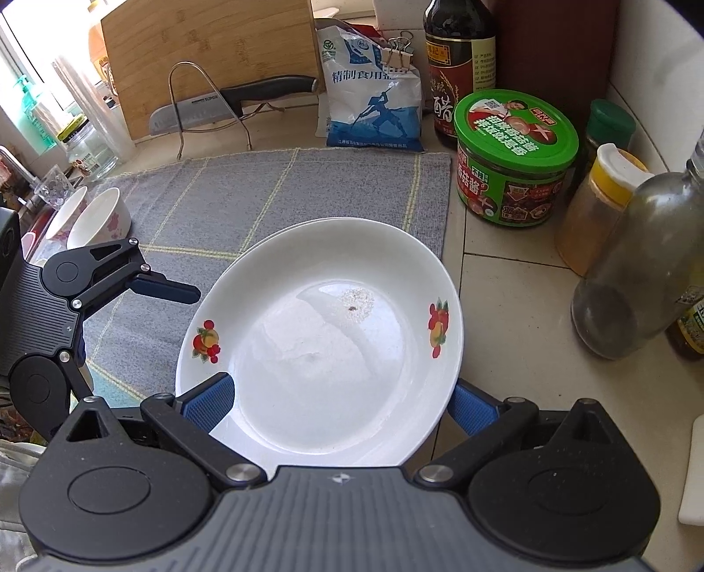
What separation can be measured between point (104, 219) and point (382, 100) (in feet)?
1.35

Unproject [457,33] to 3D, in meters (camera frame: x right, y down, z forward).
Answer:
(0.098, -0.226, 0.193)

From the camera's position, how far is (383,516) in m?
0.04

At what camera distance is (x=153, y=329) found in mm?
283

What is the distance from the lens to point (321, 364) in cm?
18.5

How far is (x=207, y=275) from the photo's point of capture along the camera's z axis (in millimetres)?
298

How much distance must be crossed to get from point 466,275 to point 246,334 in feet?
0.54

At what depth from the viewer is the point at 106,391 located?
26.2 centimetres

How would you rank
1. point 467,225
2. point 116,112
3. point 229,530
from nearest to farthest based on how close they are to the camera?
point 229,530, point 467,225, point 116,112

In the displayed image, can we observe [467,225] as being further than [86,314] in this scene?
Yes

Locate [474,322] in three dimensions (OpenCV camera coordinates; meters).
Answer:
(0.095, 0.015, 0.219)

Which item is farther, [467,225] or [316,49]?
[316,49]

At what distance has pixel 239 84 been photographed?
1.127 ft

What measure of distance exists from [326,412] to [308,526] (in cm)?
12.8

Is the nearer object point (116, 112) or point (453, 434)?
point (453, 434)

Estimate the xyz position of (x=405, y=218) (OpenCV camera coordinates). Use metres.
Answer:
(0.057, -0.072, 0.274)

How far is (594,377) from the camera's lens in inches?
6.91

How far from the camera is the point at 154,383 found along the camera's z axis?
0.25 meters

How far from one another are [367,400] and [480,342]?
0.321 feet

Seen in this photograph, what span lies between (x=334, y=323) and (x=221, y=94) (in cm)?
35.2

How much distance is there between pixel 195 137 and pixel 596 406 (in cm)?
60.3

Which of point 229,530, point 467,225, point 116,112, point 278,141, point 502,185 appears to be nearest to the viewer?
point 229,530

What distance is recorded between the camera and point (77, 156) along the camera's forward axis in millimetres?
463
